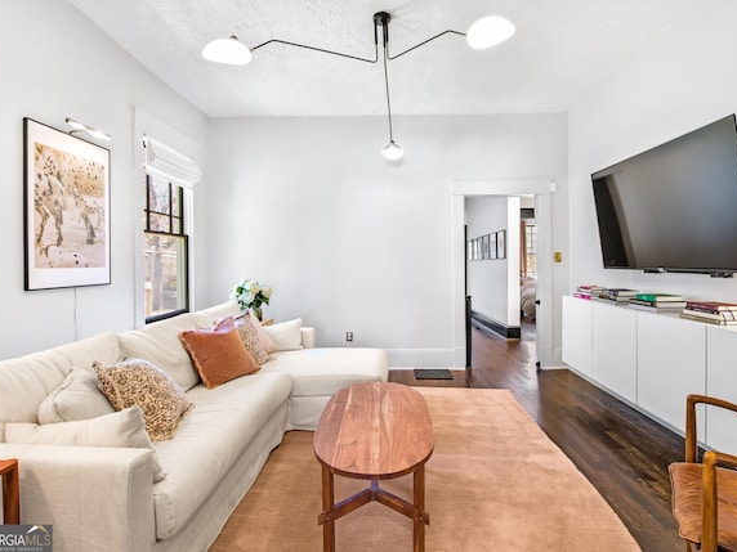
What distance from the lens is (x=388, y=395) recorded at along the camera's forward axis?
209 centimetres

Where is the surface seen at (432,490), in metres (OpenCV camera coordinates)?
(0.34, 1.15, 1.90)

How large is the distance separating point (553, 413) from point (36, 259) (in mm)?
3783

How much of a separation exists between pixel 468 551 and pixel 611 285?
9.73ft

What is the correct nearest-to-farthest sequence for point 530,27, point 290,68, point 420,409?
point 420,409, point 530,27, point 290,68

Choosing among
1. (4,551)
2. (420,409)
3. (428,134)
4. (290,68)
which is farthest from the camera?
(428,134)

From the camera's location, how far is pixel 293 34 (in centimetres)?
271

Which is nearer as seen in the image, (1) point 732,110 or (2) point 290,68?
(1) point 732,110

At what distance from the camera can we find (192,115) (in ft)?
13.0

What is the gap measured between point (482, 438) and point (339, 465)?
147cm

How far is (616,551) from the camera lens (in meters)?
1.47

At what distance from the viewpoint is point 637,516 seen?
1.69m

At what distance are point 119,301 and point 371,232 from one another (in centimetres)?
251

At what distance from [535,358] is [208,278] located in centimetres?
424

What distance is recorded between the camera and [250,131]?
427 cm

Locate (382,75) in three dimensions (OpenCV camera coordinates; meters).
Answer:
(0.13, -1.85, 3.28)

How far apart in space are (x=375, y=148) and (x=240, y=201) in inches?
67.6

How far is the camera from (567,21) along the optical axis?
250 cm

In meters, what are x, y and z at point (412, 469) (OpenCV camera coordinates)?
(0.17, 0.75, 1.37)

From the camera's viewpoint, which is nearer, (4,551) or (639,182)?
(4,551)

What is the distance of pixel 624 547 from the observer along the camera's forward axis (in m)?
1.49

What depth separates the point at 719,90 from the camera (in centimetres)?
228

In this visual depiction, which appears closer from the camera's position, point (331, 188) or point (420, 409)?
point (420, 409)
